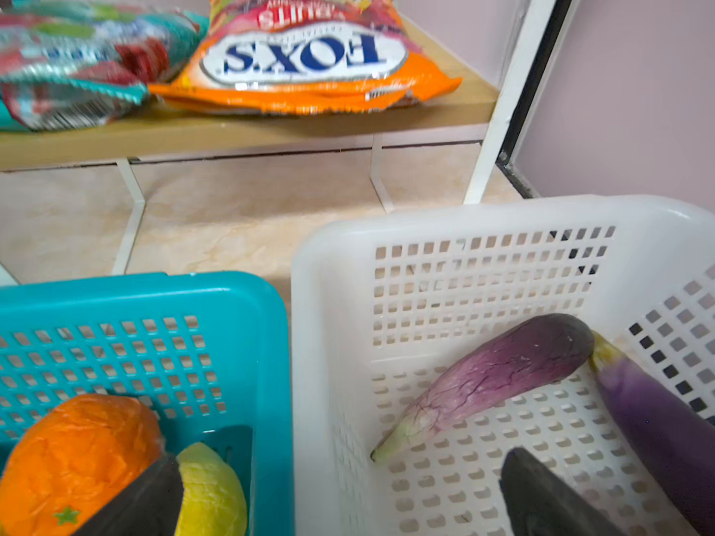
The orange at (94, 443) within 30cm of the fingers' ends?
Yep
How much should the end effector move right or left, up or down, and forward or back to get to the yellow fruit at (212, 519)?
6.0cm left / 7.9cm down / 3.2cm forward
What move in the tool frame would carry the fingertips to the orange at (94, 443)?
11.5cm left / 4.8cm down / 4.8cm forward
